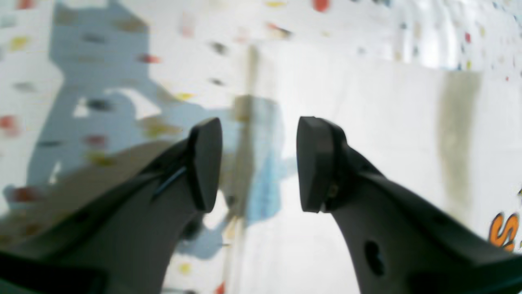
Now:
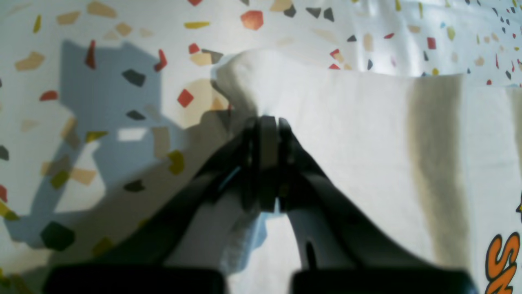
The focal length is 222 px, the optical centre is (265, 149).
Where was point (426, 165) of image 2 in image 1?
[447, 147]
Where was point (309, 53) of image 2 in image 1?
[365, 37]
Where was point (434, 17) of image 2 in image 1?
[471, 16]
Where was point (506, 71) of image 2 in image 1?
[520, 71]
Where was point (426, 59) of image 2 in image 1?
[463, 52]
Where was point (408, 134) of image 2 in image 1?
[436, 119]
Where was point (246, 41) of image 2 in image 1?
[315, 19]
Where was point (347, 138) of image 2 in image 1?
[388, 117]
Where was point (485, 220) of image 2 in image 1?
[486, 199]
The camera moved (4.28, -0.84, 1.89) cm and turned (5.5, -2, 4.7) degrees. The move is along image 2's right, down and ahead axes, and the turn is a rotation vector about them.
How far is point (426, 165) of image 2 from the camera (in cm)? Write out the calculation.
Match in image 1: (447, 147)
Lens distortion: small
Corrected for the turn = (447, 147) rotated by (-5.5, 2, -4.7) degrees = (461, 153)
Parallax in x = 461 - 426 = 35 px
Pixels from centre = 461 - 265 = 196 px
Depth = (focal length × move right - pixels from centre × move ahead) / parallax = (222 × 4.28 - 196 × 1.89) / 35 = (950.16 - 370.44) / 35 = 579.72 / 35 = 16.6 cm
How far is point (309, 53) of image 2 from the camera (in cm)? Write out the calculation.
Match in image 1: (365, 37)
Lens distortion: small
Corrected for the turn = (365, 37) rotated by (-5.5, 2, -4.7) degrees = (361, 53)
Parallax in x = 361 - 309 = 52 px
Pixels from centre = 361 - 265 = 96 px
Depth = (focal length × move right - pixels from centre × move ahead) / parallax = (222 × 4.28 - 96 × 1.89) / 52 = (950.16 - 181.44) / 52 = 768.72 / 52 = 14.8 cm
